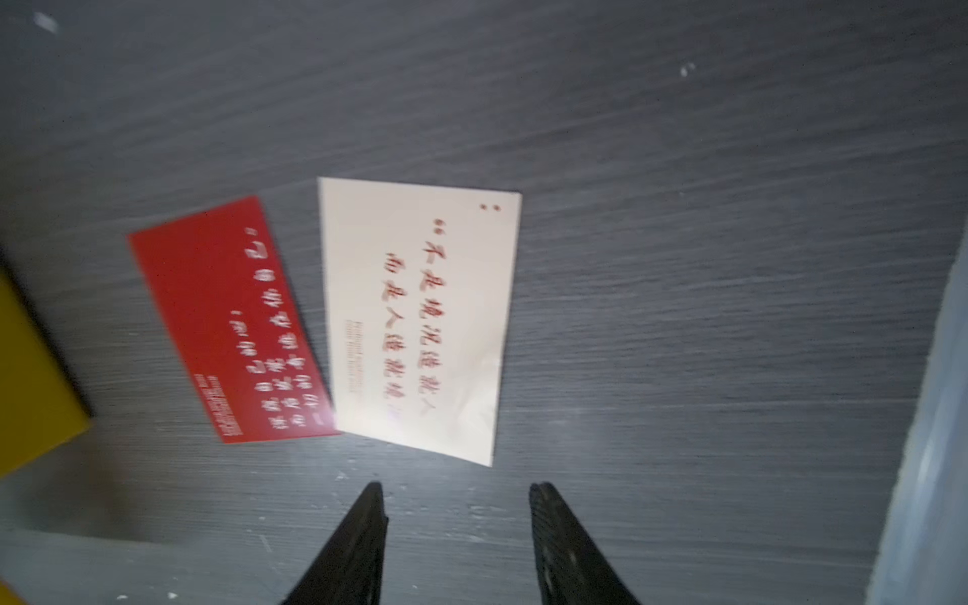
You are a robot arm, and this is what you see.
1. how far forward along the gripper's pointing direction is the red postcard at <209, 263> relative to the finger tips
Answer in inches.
About 4.9 inches.
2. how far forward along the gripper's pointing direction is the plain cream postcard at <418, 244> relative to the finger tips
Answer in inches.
About 3.9 inches.
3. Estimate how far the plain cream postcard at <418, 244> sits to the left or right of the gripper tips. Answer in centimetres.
Best guess: 2.5 centimetres left.
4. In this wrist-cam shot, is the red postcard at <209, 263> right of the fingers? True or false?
false
